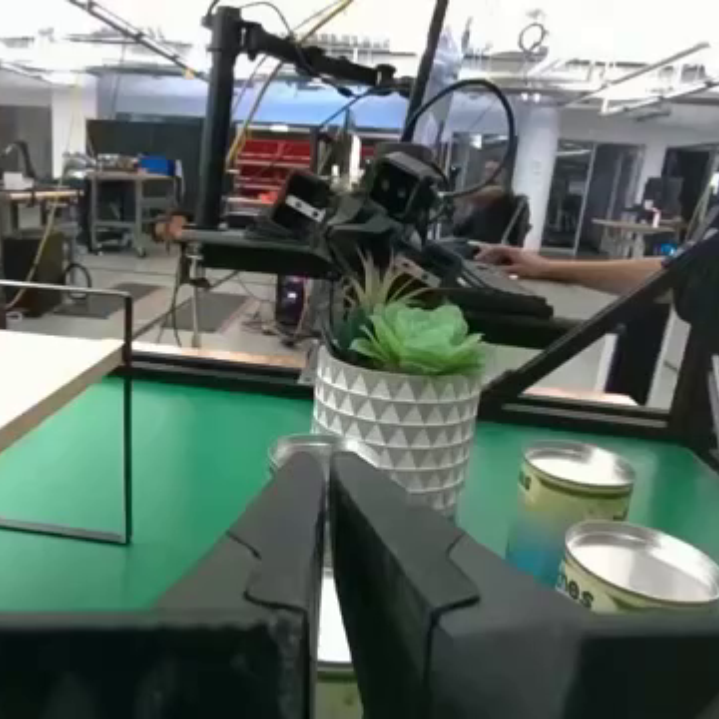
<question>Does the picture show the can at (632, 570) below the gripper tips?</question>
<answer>Yes.</answer>
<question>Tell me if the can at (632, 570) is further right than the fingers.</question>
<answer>yes</answer>
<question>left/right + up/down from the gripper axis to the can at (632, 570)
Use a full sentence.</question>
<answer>The alignment correction needed for the can at (632, 570) in the gripper's frame is 15.9 centimeters right and 13.6 centimeters down.</answer>
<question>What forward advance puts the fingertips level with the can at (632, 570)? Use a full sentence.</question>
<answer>The gripper's remaining advance to be level with the can at (632, 570) is 15.3 centimeters.</answer>
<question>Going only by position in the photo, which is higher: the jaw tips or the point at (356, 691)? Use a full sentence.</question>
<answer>In the photo, the jaw tips appear higher than the point at (356, 691).</answer>
